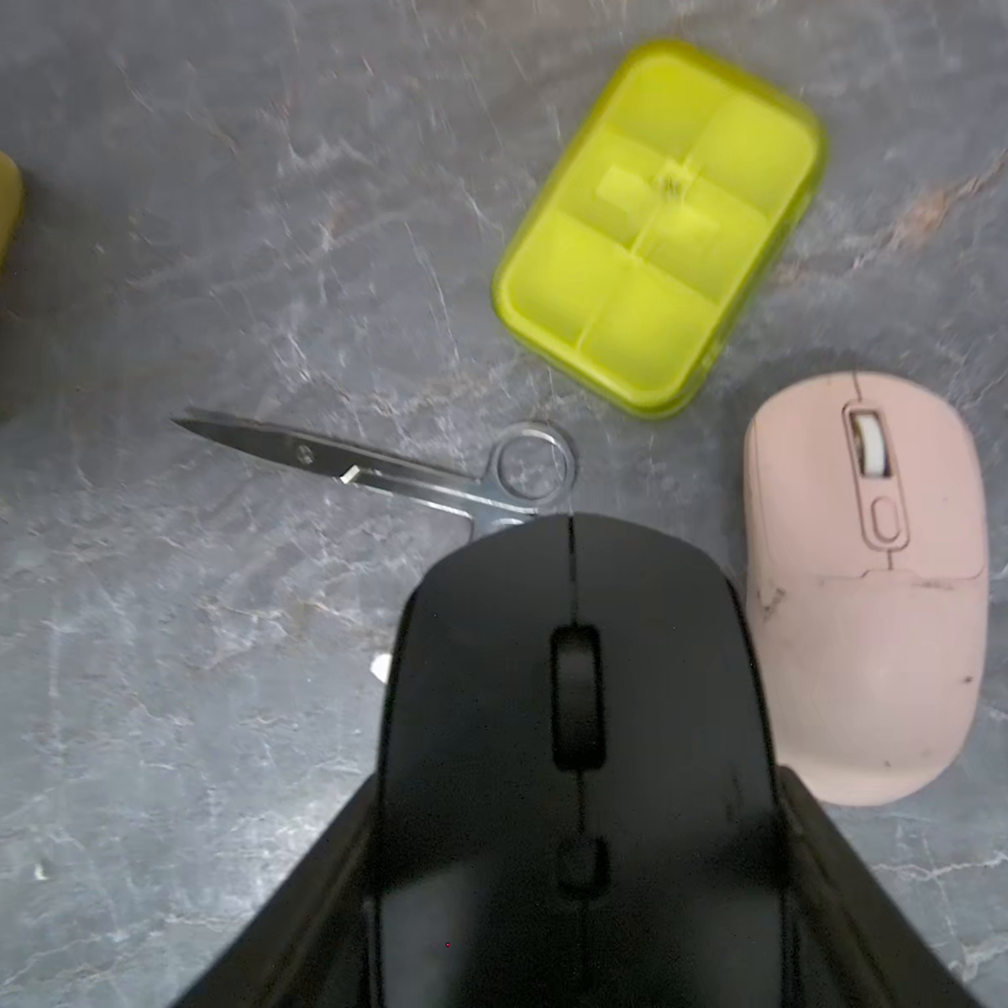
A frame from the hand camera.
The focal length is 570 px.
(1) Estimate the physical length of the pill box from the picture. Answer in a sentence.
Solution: The physical length of the pill box comes to roughly 9.8 cm.
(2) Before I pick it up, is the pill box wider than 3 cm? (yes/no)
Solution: yes
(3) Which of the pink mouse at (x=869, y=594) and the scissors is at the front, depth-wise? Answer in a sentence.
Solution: Of the scissors and the pink mouse at (x=869, y=594), the one nearer the lens is the pink mouse.
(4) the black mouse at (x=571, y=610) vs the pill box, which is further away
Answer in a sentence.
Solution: Of the pair the black mouse at (x=571, y=610) and the pill box, the one farther out is the pill box.
